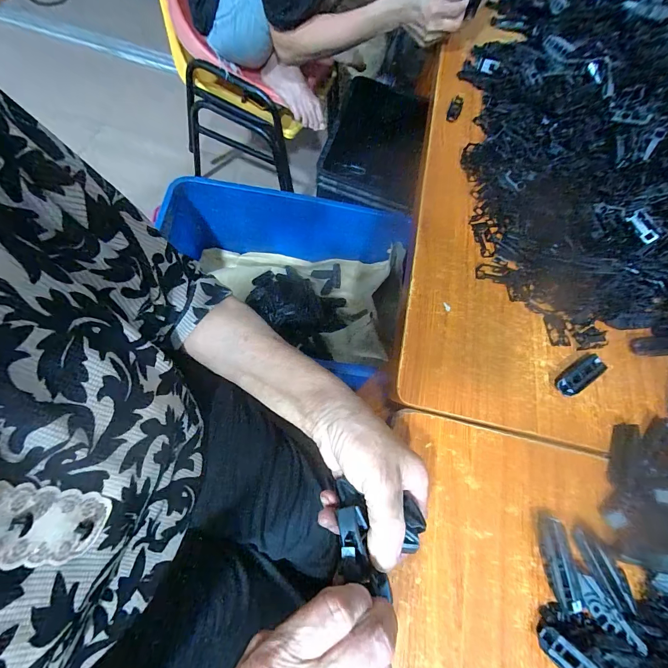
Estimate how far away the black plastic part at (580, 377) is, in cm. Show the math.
Edge pixels: (558, 391), (600, 358)
Actual size ≈ 6.0 cm
Size in pixels = √((600 − 558)² + (391 − 358)²) = 53 px
Focal length ≈ 330 px
Distance from the camera = focal length × actual size / size in pixels = 330 × 6.0 / 53 = 37.4 cm
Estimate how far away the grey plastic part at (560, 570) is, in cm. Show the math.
Edge pixels: (546, 515), (572, 613)
Actual size ≈ 9.2 cm
Size in pixels = √((572 − 546)² + (613 − 515)²) = 101 px
Distance from the camera = focal length × actual size / size in pixels = 330 × 9.2 / 101 = 30.1 cm
